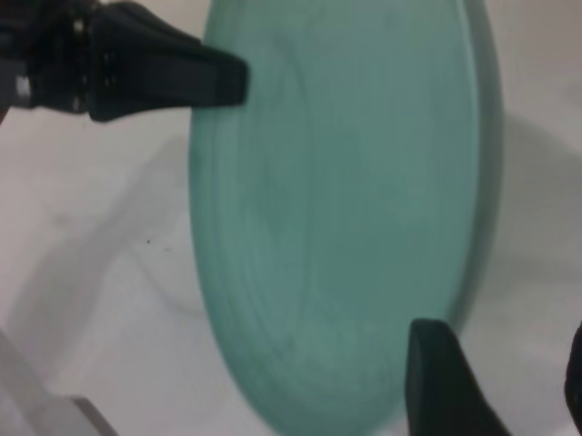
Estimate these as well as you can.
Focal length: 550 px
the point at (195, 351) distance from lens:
43.0 centimeters
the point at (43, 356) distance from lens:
54.2 centimeters
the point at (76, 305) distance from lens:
54.1 centimeters
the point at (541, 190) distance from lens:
32.0 centimeters
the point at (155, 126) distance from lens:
58.0 centimeters
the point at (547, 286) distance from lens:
29.8 centimeters
